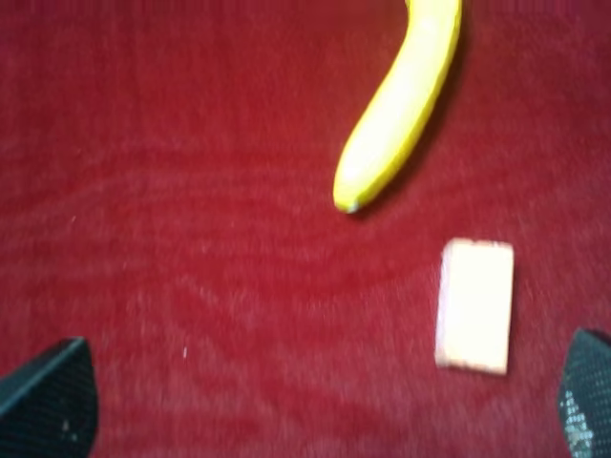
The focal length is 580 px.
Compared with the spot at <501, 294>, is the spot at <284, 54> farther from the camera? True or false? True.
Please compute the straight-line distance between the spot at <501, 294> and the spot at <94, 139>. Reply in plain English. The Euclidean distance from the spot at <501, 294> to the spot at <94, 139> measures 24.9 cm.
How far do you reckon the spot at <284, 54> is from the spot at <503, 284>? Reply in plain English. Measured in 3D, the distance from the spot at <284, 54> to the spot at <503, 284> is 18.7 cm.
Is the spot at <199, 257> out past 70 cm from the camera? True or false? False.
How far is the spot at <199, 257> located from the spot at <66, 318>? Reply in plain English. Measured in 3D, the distance from the spot at <199, 257> to the spot at <66, 318> is 8.0 cm.
